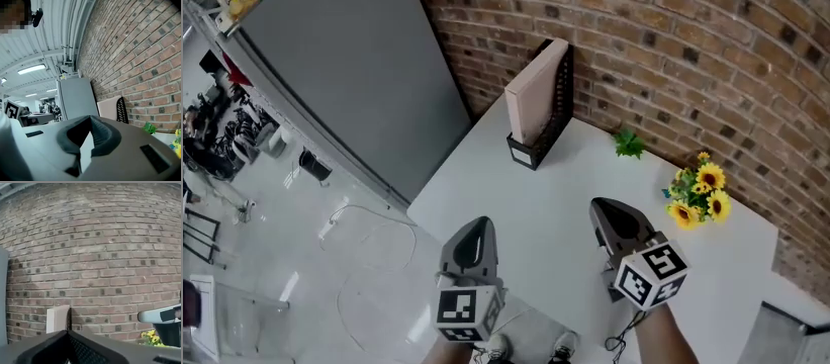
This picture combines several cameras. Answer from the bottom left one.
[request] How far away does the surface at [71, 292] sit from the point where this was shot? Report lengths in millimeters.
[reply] 611 millimeters
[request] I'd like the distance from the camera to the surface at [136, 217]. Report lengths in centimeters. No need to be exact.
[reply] 75 centimeters
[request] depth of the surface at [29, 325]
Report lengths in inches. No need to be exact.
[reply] 21 inches
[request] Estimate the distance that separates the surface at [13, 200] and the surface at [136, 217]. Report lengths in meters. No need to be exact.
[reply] 1.38 meters
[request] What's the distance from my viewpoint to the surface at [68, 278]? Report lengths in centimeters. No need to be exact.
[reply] 63 centimeters
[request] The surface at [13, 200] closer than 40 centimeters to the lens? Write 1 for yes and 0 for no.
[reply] 0
